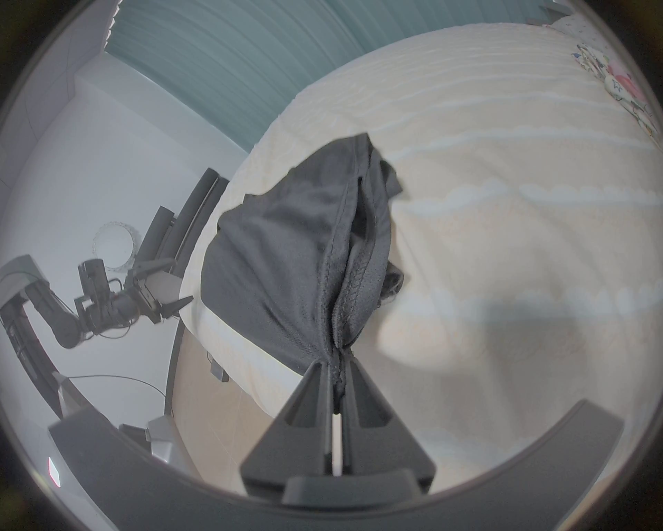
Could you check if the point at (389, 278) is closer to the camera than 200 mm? yep
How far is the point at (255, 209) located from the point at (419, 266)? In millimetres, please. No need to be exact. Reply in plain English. Roughly 214 mm.
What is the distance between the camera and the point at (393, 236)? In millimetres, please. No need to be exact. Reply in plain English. About 125 mm from the camera.
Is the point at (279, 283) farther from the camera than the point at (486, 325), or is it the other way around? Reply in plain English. The point at (279, 283), it's more distant.
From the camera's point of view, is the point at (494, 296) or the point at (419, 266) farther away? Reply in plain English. The point at (419, 266) lies farther out.
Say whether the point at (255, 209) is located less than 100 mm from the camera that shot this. nope
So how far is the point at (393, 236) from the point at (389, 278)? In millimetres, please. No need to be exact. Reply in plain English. 35 mm
